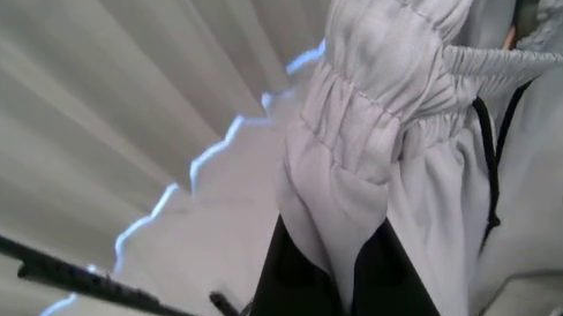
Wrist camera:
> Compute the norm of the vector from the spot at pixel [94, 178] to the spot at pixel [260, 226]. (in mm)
The distance is about 568 mm.
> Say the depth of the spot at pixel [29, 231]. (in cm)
115.4 cm from the camera.
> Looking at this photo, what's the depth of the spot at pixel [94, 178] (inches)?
Estimated at 48.7 in.
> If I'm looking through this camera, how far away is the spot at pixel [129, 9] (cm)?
Around 105.8 cm.
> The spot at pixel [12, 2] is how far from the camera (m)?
The depth is 0.893 m.
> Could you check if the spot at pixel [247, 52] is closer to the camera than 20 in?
No
